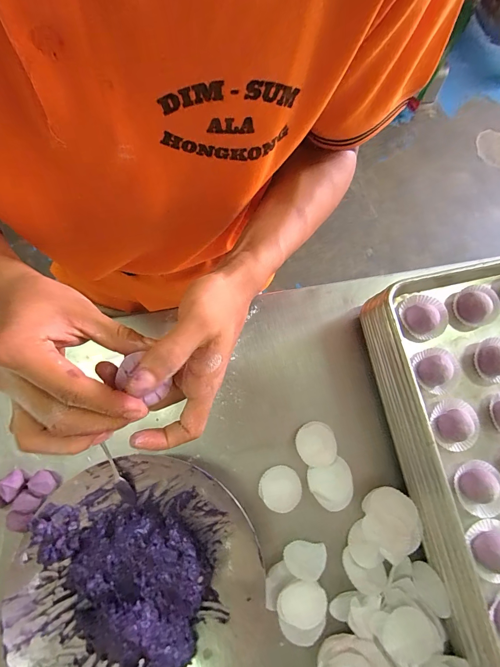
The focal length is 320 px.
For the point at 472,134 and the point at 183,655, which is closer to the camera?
the point at 183,655

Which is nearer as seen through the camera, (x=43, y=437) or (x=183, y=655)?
(x=43, y=437)

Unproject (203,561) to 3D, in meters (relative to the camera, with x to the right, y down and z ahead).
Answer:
(-0.063, 0.309, 0.436)

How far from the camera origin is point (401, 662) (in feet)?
1.281

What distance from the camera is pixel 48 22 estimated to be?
15.0 cm

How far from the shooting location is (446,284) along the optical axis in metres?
0.436

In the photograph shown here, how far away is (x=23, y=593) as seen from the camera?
406 mm

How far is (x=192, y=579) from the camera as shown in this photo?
0.409 m

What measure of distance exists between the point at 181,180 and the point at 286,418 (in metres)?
0.362

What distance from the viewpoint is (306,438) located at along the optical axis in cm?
47.8

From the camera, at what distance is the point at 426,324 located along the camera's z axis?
1.351 ft

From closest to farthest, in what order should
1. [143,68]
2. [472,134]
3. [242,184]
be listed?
[143,68] → [242,184] → [472,134]

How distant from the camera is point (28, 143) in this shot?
0.207 m

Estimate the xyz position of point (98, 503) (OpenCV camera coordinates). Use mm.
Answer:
(-209, 235, 444)

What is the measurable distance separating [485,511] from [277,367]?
310 mm

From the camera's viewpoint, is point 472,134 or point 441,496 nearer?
point 441,496

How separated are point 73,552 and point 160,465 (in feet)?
0.508

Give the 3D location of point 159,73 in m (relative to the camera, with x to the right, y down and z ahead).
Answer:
(-0.051, -0.147, 0.182)

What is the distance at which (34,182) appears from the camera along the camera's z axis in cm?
23.5

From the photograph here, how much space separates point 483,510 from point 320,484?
7.49 inches

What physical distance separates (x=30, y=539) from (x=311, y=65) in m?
0.580

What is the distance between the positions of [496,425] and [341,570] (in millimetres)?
279

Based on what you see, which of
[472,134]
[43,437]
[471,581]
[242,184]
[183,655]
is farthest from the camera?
[472,134]
